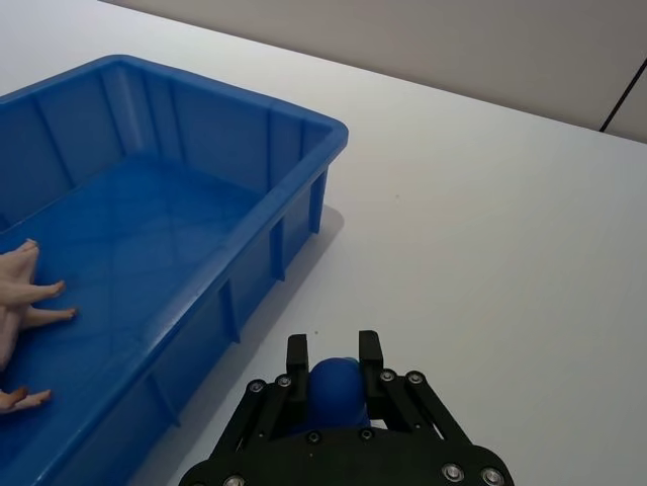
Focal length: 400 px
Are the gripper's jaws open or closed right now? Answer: Partly open, around a blue object
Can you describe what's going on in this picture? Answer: A black gripper reaches in from the bottom edge with a rounded blue object between its jaws. To the left, a large blue plastic bin sits on a white surface, with a pale pinkish figure with legs partly visible inside it. A plain light-coloured wall or panel runs along the back.
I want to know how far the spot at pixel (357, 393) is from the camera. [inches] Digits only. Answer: 5.9
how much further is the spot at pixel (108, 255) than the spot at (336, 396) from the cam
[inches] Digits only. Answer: 3.3
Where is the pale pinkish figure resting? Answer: In the blue bin
